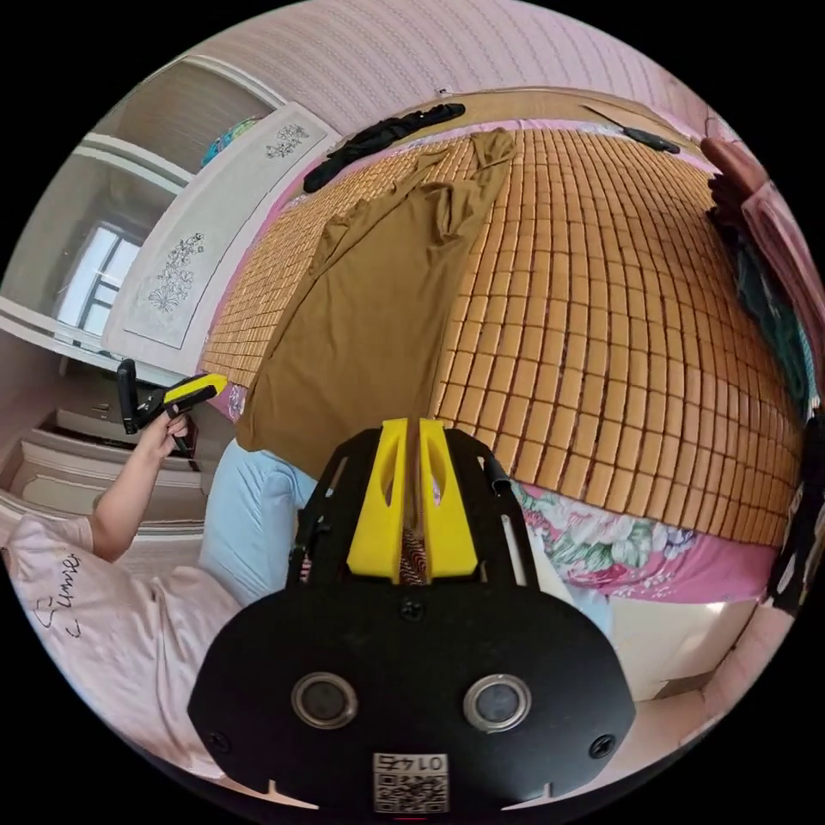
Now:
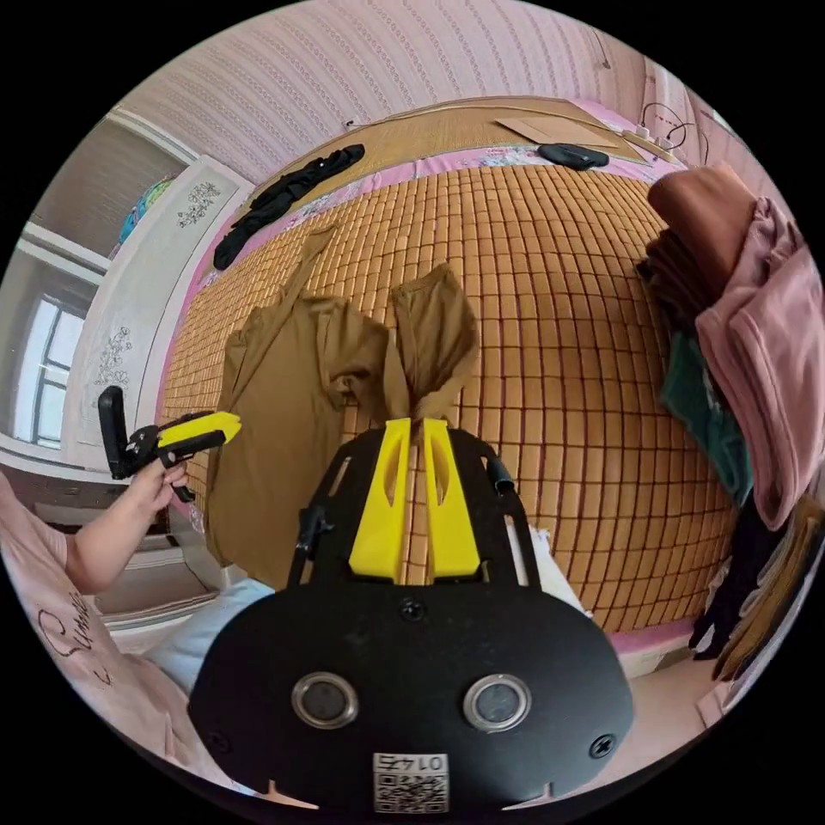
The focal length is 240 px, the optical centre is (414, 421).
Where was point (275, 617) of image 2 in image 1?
on the gripper
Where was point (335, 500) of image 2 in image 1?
on the gripper
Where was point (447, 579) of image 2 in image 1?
on the gripper
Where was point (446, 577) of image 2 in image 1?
on the gripper
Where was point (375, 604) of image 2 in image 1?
on the gripper
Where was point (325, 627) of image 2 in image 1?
on the gripper
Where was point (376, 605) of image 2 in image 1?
on the gripper
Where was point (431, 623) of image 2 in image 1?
on the gripper
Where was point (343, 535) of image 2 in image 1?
on the gripper
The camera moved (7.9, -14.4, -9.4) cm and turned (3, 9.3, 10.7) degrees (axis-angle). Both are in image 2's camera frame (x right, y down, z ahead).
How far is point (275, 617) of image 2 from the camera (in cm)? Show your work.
In image 1: it moves with the camera, so can't triangulate
Depth: about 3.9 cm
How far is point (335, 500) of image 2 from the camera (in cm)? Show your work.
In image 1: it moves with the camera, so can't triangulate
Depth: about 7.6 cm
